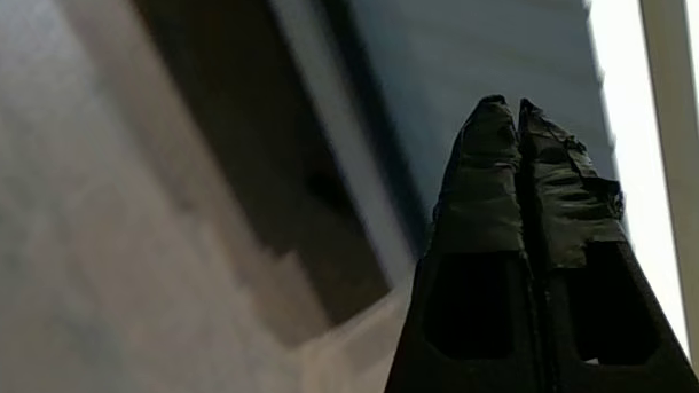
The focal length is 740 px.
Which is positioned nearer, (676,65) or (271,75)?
(676,65)

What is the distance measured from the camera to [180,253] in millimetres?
607

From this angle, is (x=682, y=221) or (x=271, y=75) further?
(x=271, y=75)

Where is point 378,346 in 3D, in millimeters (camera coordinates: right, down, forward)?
(30, 148, 739)

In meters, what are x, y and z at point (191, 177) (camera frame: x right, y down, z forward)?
(-0.120, -0.016, 0.590)

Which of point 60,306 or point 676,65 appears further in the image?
point 60,306

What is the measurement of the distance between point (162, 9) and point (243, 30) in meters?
0.061

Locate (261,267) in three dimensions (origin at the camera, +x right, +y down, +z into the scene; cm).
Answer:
(-7.3, 6.0, 64.7)

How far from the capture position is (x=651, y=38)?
0.203m

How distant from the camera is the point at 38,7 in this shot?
50.3cm

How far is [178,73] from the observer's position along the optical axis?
559mm

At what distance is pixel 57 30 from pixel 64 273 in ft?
0.578

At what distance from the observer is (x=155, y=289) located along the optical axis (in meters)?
0.607

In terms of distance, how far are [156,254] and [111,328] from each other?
6.6 centimetres

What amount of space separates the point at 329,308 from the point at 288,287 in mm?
52

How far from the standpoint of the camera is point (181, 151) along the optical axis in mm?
579

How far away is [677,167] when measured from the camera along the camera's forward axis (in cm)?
22.3

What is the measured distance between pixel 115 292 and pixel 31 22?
8.21 inches

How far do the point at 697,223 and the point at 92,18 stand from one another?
42.7 cm

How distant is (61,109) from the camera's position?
531 millimetres

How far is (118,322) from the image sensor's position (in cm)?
60.1
